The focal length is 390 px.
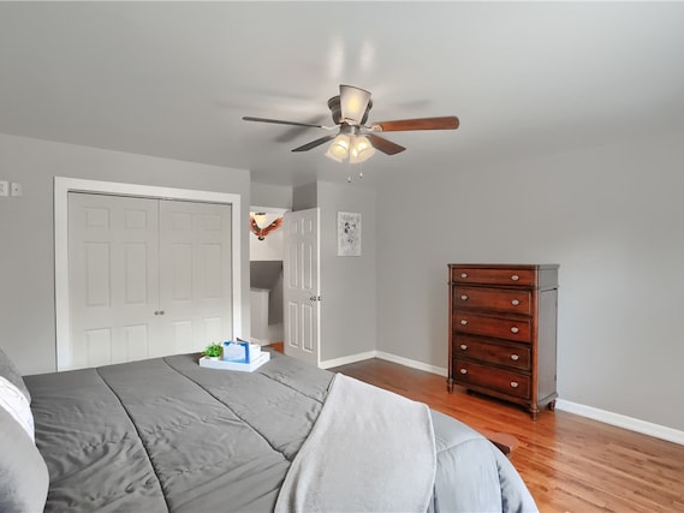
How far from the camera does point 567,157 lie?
3470mm

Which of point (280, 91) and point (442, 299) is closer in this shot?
point (280, 91)

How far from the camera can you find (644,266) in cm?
306

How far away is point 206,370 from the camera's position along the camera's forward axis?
7.37ft

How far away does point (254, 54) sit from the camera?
1837 mm

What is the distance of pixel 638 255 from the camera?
3095mm

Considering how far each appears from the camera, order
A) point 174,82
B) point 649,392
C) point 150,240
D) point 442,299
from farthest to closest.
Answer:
point 442,299 → point 150,240 → point 649,392 → point 174,82

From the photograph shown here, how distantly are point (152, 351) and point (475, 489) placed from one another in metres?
3.23

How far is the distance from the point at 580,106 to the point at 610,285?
1.58 metres

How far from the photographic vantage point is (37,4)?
4.84ft

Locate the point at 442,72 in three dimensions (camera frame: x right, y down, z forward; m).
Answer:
(0.52, -0.94, 2.02)

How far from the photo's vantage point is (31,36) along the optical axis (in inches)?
66.0

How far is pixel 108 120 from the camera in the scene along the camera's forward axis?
2668 mm

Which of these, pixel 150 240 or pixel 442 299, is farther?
pixel 442 299

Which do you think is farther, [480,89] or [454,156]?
[454,156]

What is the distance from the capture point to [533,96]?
232 centimetres

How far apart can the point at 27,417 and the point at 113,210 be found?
255cm

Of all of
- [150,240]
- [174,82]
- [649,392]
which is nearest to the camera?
[174,82]

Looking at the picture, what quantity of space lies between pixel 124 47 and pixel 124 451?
1.69 meters

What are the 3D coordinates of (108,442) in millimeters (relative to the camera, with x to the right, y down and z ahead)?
(-827, 661, 1375)

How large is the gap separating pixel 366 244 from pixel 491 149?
2.16 m

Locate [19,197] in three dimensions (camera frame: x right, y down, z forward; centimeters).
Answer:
(-252, -46, 302)

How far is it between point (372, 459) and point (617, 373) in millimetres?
2896
